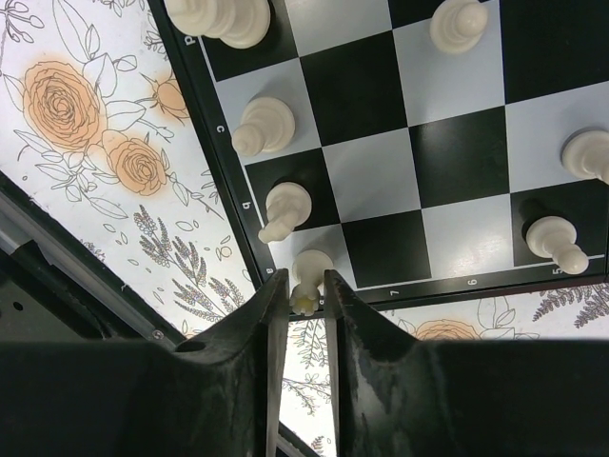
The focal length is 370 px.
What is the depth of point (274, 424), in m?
0.088
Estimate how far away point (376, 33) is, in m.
0.119
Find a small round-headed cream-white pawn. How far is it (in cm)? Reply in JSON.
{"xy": [460, 21], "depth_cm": 9.6}
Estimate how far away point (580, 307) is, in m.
0.167
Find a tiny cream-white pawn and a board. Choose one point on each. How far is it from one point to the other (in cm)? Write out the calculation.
Tiny cream-white pawn: pixel (550, 235), depth ≈ 13.2 cm
Board: pixel (423, 151), depth ≈ 13.3 cm
Gap in the image plane ≈ 5.4 cm
Depth gap = 13.3 - 13.2 = 0.1 cm
Distance = sqrt(gap in the image plane^2 + depth gap^2) = sqrt(5.4^2 + 0.1^2) = 5.4 cm
